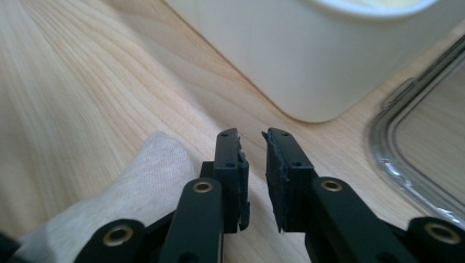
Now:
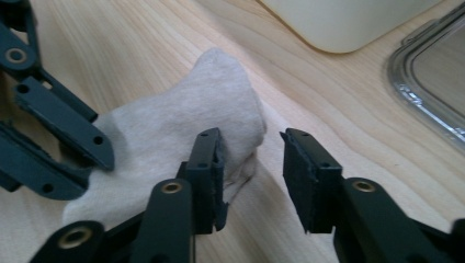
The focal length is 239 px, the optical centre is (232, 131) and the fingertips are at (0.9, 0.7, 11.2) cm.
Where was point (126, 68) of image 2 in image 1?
[83, 152]
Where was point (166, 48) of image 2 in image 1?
[128, 125]
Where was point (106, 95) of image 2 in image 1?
[57, 189]
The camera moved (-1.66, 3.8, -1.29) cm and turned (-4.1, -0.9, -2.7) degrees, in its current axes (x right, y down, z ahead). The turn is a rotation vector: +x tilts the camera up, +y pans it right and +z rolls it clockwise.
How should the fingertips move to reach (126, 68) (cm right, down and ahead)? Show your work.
Same point in image 1: (83, 152)
Lens distortion: small
With the camera's turn undone = (83, 152) rotated by (4.1, 0.9, 2.7) degrees = (88, 128)
Parallax in y = 128 - 68 = 60 px
Pixels from centre = 128 - 131 = -3 px
Depth = (focal length * move down - pixels from centre * move ahead) / parallax = (239 * 3.8 - (-3) * (-1.29)) / 60 = (908.2 - 3.87) / 60 = 904.33 / 60 = 15.1 cm
Right of the camera = (x - centre x) * depth / focal length = (126 - 232) * 15.1 / 239 = -6.7 cm
Down from the camera = (y - centre y) * depth / focal length = (68 - 131) * 15.1 / 239 = -4.0 cm
Offset = (right, down, depth) - fingertips = (-6.7, -4.0, 15.1) - (0.9, 0.7, 11.2) = (-7.6, -4.7, 3.9) cm
Between the fingers? no
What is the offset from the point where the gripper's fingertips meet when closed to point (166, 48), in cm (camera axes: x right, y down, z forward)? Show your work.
Same point in image 1: (128, 125)
Lens distortion: small
With the camera's turn undone = (128, 125) rotated by (4.1, 0.9, 2.7) degrees = (133, 103)
Parallax in y = 103 - 48 = 55 px
Pixels from centre = 103 - 131 = -28 px
Depth = (focal length * move down - pixels from centre * move ahead) / parallax = (239 * 3.8 - (-28) * (-1.29)) / 55 = (908.2 - 36.12) / 55 = 872.08 / 55 = 15.9 cm
Right of the camera = (x - centre x) * depth / focal length = (166 - 232) * 15.9 / 239 = -4.4 cm
Down from the camera = (y - centre y) * depth / focal length = (48 - 131) * 15.9 / 239 = -5.5 cm
Offset = (right, down, depth) - fingertips = (-4.4, -5.5, 15.9) - (0.9, 0.7, 11.2) = (-5.3, -6.2, 4.7) cm
Between the fingers? no
